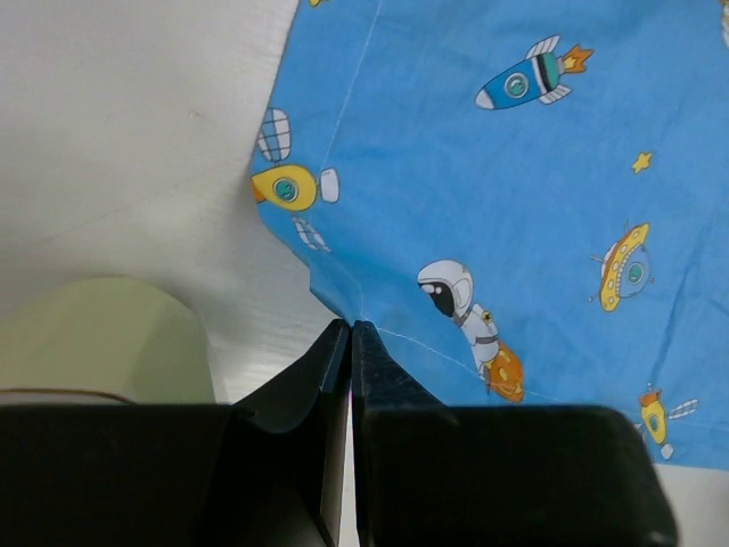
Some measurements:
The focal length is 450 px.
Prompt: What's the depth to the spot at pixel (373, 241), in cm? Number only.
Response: 21.2

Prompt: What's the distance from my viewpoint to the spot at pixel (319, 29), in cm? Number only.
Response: 17.4

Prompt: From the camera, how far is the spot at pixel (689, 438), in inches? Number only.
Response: 13.1

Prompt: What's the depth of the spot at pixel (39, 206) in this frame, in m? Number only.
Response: 0.162

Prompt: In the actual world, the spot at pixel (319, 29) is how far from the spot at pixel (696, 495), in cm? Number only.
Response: 44.7

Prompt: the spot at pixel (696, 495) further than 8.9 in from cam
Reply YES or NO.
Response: YES.

